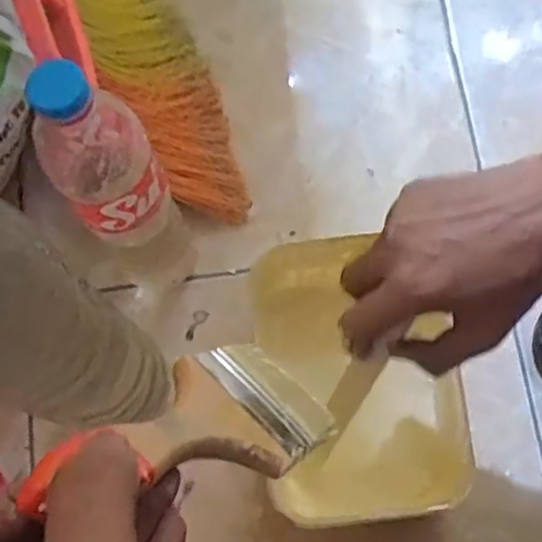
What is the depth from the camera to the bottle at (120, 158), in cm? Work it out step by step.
Edges: (37, 64), (180, 279)
True size parallel to the image plane ≈ 17.1 cm
Apparent size = √((180 - 37)² + (279 - 64)²) = 258 px
Focal length ≈ 650 px
Depth = focal length · true size / apparent size = 650 · 17.1 / 258 = 43.1 cm
